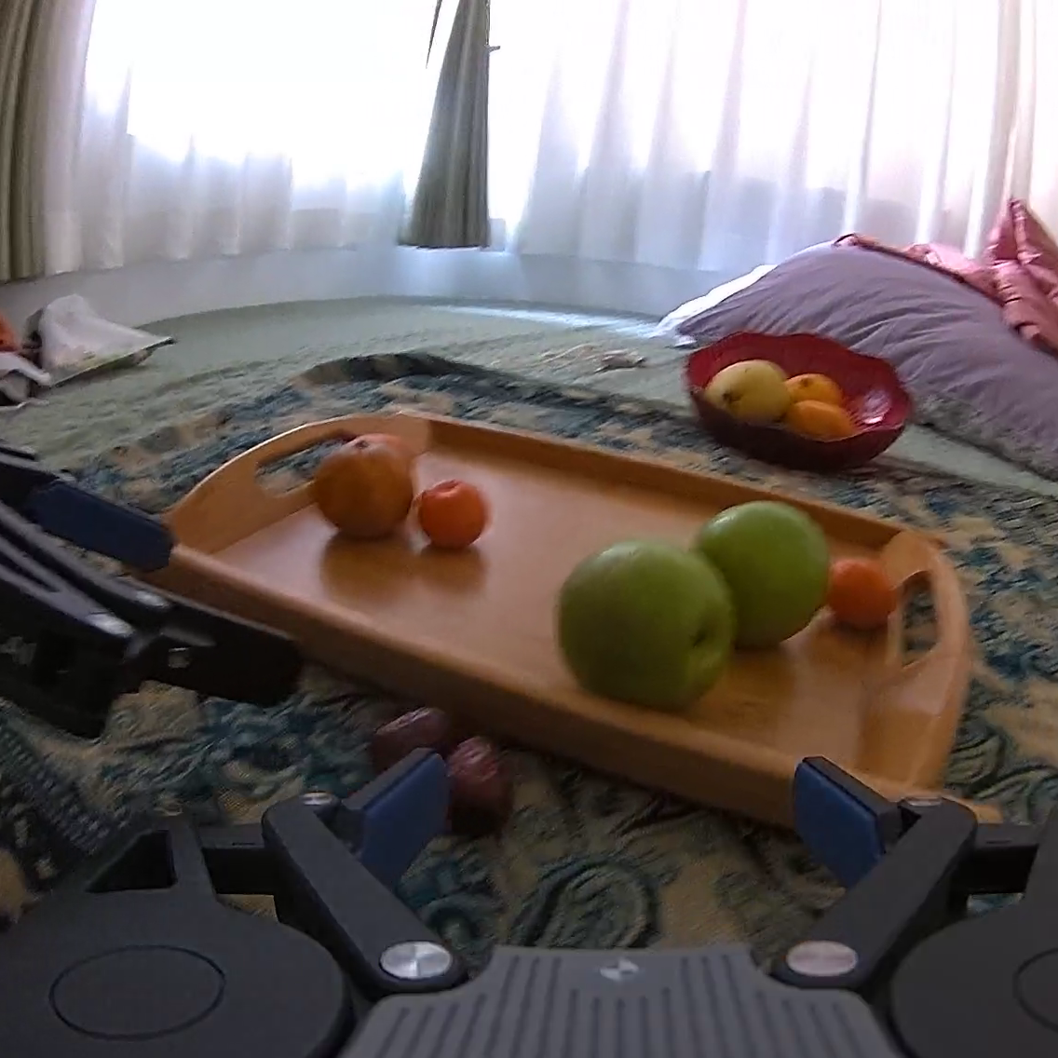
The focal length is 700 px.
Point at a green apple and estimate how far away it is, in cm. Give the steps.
Location: (643, 611)
Opposite edges: (557, 613), (732, 634)
Size in pixels = √((732 − 557)² + (634 − 613)²) = 176 px
Physical size ≈ 5.6 cm
Distance from the camera = focal length × physical size / size in pixels = 700 × 5.6 / 176 = 22.3 cm
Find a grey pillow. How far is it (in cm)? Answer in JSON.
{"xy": [974, 380], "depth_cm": 82.7}
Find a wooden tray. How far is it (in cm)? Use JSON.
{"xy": [767, 704], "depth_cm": 25.0}
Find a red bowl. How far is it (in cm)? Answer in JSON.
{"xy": [875, 397], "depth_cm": 62.3}
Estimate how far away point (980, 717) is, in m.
0.257
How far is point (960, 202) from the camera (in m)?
1.308
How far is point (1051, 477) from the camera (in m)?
0.760
